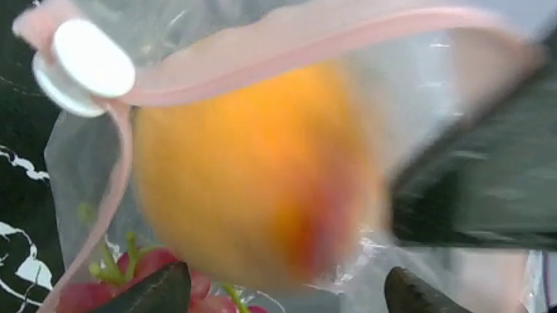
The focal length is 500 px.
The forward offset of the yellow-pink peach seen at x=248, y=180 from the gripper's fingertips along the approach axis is 0.3 inches.
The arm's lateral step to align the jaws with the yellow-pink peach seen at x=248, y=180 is 0.4 inches left.
